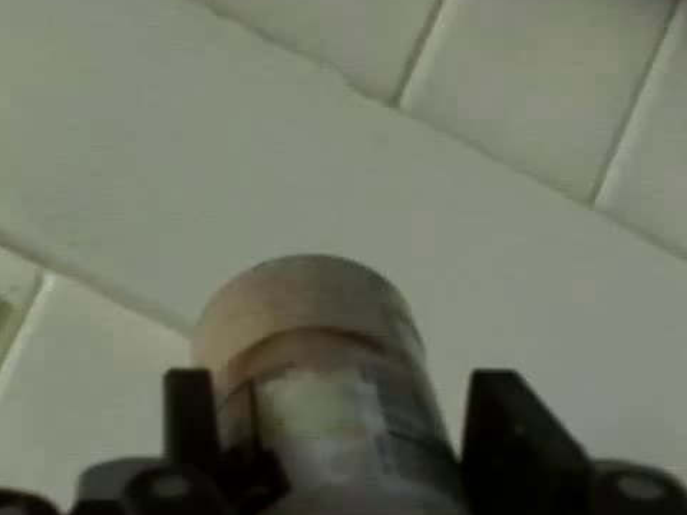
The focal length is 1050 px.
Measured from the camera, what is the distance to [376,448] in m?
0.150

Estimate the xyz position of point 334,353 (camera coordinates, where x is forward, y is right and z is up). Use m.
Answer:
(0.166, -0.002, -0.015)

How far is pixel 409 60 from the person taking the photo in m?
0.407

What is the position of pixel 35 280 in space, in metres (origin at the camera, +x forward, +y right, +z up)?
(0.339, -0.102, -0.007)

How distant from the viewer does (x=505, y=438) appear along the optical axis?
0.154m

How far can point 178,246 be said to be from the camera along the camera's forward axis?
34.6 centimetres

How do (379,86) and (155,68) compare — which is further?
(379,86)

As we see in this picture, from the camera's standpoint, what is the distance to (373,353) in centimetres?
16.8

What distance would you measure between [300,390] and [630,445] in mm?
256

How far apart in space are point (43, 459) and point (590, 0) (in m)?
0.272

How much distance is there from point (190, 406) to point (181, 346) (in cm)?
20.7

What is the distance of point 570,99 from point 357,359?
28.4 cm

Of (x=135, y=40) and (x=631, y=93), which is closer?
(x=135, y=40)

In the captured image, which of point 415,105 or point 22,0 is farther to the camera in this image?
point 415,105

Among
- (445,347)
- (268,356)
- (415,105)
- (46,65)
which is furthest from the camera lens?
(415,105)

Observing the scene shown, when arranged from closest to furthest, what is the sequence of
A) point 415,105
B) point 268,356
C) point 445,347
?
1. point 268,356
2. point 445,347
3. point 415,105

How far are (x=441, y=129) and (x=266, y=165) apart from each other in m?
0.078

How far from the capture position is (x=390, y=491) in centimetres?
14.4

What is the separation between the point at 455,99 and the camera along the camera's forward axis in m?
0.411

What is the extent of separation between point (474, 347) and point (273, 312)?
0.687 feet

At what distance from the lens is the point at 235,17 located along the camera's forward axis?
0.385m

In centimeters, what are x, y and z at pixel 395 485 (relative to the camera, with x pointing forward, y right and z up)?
(14.5, 0.7, -3.1)

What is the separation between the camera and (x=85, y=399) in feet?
1.110
